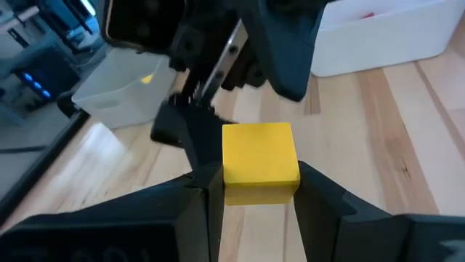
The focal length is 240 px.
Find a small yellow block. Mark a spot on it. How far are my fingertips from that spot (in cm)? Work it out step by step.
Where the fingertips would meet: pixel (256, 174), depth: about 11.0 cm
Small yellow block: pixel (260, 166), depth: about 9.6 cm
Ahead = object depth - fingertip depth = 9.6 - 11.0 = -1.4 cm
Right of the fingertips: about 0.0 cm
Down from the fingertips: about -0.6 cm
Distance = sqrt(ahead^2 + right^2 + down^2) = sqrt((-1.4)^2 + 0.0^2 + (-0.6)^2) = 1.5 cm
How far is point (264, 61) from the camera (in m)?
0.091
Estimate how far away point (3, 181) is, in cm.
210.3
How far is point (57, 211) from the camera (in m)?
0.355
